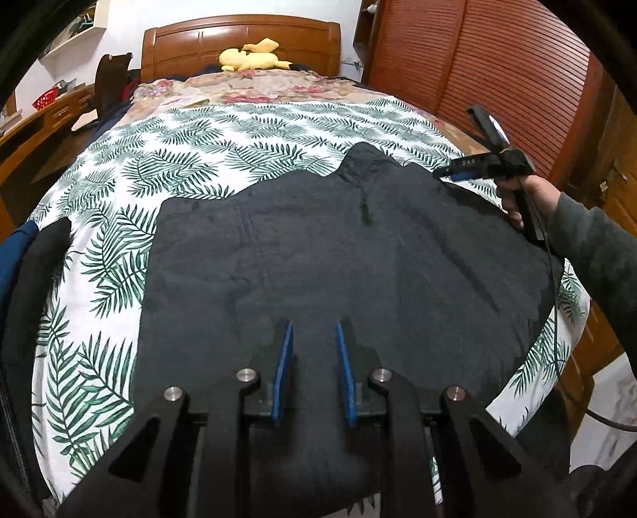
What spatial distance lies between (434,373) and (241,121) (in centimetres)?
67.6

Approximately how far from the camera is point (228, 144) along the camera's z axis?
17.79 inches

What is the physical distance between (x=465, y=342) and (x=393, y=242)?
0.112m

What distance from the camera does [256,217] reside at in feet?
0.797

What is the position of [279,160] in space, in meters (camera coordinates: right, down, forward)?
(-0.068, -0.192, 0.417)

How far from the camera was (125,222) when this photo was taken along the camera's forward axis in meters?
0.254

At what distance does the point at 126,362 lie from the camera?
14.7 cm

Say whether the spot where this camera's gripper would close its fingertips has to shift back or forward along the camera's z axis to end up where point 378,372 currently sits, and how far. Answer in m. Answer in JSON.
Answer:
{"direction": "back", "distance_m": 0.050}

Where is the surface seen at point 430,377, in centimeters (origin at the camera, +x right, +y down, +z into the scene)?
(7.6, 7.4, 13.8)

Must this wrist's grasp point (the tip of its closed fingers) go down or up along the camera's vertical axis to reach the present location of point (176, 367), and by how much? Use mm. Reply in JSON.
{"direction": "down", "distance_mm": 29}

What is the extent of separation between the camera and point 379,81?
1.254 meters

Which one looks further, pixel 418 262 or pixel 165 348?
pixel 418 262

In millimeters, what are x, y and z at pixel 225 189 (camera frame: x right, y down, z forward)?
(-136, -112, 335)

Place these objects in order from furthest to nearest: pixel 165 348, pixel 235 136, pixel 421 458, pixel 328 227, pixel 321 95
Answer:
pixel 321 95 > pixel 235 136 > pixel 328 227 > pixel 165 348 > pixel 421 458

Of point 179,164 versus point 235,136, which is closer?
point 179,164

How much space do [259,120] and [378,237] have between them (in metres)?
0.545

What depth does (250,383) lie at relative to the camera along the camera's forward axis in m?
0.074

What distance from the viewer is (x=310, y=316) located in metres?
0.163

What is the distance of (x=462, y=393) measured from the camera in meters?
0.065

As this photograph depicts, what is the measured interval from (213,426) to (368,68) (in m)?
1.936

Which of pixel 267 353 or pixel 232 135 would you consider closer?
pixel 267 353

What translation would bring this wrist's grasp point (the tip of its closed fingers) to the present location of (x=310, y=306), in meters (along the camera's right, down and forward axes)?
(-0.004, -0.006, 0.039)

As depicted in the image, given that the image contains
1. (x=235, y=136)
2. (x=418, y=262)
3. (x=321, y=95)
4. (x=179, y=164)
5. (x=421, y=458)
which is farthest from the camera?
(x=321, y=95)

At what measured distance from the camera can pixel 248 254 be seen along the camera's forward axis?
20.3 centimetres

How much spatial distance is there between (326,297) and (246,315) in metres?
0.059

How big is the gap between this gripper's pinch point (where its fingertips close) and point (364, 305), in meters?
0.054

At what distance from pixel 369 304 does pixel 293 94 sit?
1089 mm
